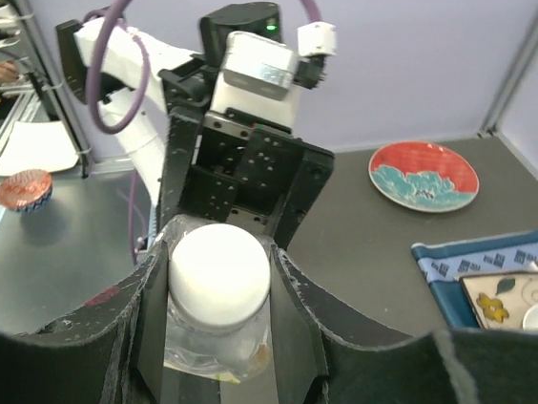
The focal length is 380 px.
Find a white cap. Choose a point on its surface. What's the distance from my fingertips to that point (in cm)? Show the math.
Where the fingertips would meet: at (223, 255), depth ~ 14.9 cm
White cap: at (220, 265), depth ~ 13.9 cm
Ahead = object depth - fingertip depth = 13.9 - 14.9 = -1.0 cm
Right of the fingertips ~ -0.1 cm
Down from the fingertips ~ 0.2 cm
Distance = sqrt(ahead**2 + right**2 + down**2) = sqrt((-1.0)**2 + (-0.1)**2 + 0.2**2) = 1.0 cm
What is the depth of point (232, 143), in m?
0.271
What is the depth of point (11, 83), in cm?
120.2
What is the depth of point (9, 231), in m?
0.799
